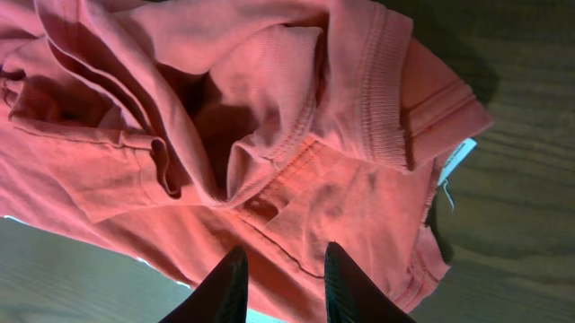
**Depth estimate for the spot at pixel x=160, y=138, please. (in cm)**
Approximately 17.3 centimeters.

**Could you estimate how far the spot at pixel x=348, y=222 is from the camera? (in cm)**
Approximately 18.3 centimeters.

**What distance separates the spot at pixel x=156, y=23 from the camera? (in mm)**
Approximately 158 millimeters.

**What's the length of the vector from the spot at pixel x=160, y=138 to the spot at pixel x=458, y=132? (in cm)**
Approximately 15.9 centimeters.

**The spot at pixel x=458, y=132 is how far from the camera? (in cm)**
Approximately 13.4 centimeters.

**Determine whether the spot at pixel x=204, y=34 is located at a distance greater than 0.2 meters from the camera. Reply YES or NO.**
NO.

